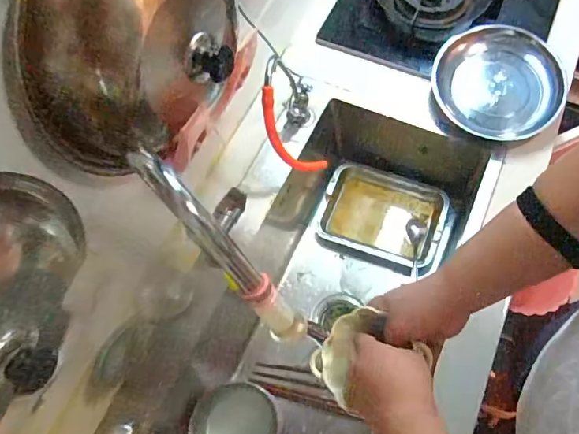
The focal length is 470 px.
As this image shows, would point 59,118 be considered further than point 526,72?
No

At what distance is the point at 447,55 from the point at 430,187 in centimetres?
27.6

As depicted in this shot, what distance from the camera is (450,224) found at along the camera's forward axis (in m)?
0.963

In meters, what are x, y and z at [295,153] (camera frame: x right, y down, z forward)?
(0.020, -0.119, 0.896)

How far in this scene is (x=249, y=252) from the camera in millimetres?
987

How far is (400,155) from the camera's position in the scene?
0.918 metres

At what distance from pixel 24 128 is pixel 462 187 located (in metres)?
0.729

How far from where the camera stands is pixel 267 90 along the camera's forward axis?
646 millimetres

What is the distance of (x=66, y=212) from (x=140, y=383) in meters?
0.355

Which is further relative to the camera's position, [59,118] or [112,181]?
[112,181]

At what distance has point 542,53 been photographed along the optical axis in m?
0.797

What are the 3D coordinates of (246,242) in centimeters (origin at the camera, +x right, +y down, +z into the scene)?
(-7.4, 5.1, 98.3)

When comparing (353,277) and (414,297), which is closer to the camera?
(414,297)

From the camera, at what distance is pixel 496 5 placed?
870mm

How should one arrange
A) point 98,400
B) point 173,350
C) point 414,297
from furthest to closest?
1. point 173,350
2. point 98,400
3. point 414,297

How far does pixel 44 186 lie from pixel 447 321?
16.70 inches

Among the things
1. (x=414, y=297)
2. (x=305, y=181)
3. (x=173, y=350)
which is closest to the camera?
(x=414, y=297)

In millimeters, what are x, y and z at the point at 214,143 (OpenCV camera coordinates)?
(-116, -126, 844)

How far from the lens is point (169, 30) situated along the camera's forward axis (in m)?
0.617

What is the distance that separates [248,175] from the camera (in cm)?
88.6

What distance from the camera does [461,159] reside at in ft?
2.801

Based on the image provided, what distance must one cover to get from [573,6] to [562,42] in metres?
0.127

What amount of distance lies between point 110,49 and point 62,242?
0.213 metres
